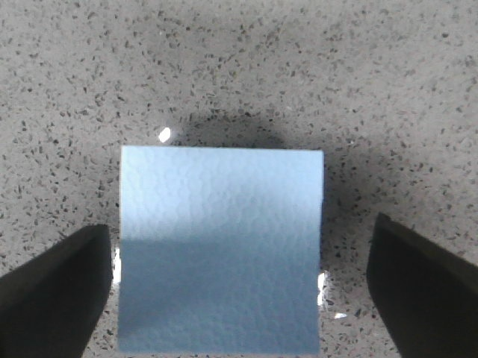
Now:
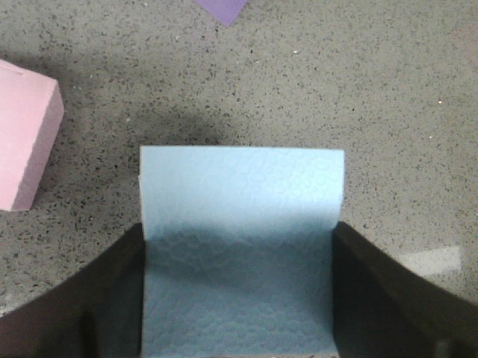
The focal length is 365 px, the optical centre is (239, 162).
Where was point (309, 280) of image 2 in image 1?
moved
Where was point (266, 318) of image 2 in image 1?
moved
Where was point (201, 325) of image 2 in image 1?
moved
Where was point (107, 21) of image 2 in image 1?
out of view
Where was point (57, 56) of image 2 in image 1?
out of view
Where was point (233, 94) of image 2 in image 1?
out of view
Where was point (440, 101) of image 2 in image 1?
out of view
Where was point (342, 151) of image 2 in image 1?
moved
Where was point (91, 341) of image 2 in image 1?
on the gripper
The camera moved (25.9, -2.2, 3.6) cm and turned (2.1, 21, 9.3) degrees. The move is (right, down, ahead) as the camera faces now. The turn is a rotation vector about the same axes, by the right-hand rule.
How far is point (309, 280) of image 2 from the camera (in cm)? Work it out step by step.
Same point in image 1: it moved, so can't triangulate
Estimated depth ≈ 10.8 cm
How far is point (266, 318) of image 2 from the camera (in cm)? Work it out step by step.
Same point in image 1: it moved, so can't triangulate
Estimated depth ≈ 10.6 cm
